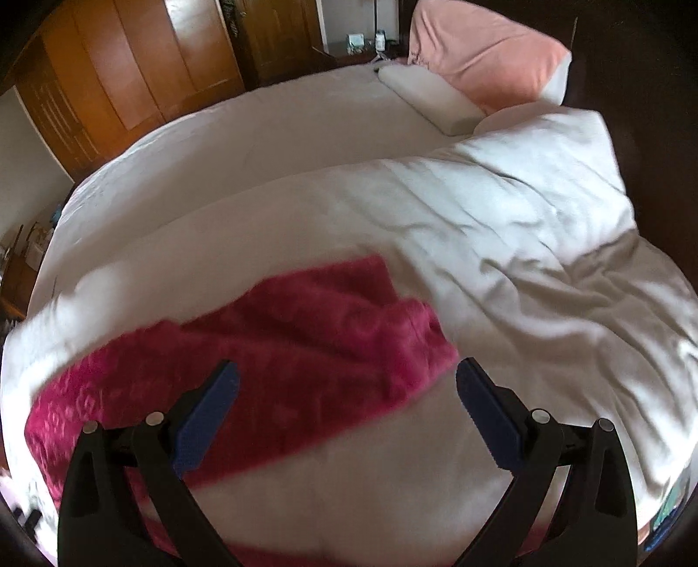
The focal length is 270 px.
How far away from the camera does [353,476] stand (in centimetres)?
19.8

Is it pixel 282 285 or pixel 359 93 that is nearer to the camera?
pixel 282 285

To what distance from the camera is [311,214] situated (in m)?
0.321

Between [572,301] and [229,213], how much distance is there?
47.2 cm

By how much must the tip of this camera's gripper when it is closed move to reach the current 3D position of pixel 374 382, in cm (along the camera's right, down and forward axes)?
(2.4, 4.7, 9.8)

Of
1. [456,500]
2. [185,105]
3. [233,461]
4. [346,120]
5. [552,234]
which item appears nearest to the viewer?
[456,500]

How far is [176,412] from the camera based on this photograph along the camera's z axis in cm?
7.2

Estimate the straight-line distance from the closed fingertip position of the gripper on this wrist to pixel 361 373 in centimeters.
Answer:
11.1

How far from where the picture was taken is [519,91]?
0.439 meters

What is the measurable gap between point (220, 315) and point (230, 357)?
0.054 metres

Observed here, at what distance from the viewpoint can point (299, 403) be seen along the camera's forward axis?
0.772ft

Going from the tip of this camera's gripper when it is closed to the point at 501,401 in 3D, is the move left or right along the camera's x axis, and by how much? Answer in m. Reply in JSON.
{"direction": "right", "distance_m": 0.053}

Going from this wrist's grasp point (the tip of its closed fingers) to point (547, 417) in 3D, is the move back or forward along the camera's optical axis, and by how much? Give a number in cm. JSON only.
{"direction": "back", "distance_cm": 6.7}

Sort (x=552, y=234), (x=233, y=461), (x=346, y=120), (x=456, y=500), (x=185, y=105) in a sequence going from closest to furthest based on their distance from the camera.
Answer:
(x=456, y=500) → (x=233, y=461) → (x=552, y=234) → (x=346, y=120) → (x=185, y=105)

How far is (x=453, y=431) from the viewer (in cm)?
19.3

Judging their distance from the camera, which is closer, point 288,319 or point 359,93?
point 288,319

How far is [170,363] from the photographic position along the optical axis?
25.7 cm

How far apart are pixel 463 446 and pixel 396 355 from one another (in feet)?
0.335

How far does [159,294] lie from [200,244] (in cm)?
9.0

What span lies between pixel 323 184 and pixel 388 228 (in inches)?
4.25

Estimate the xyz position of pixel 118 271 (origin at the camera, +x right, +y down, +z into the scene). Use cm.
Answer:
(-36.9, -2.5, 32.0)

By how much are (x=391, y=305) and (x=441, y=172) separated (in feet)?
0.701

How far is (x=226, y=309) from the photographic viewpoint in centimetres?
28.0

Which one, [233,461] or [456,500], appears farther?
[233,461]

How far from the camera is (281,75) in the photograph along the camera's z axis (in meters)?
2.300

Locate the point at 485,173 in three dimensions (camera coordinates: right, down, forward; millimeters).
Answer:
(197, -160, 319)

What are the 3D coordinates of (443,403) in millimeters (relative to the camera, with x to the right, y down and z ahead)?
(88, 104, 215)
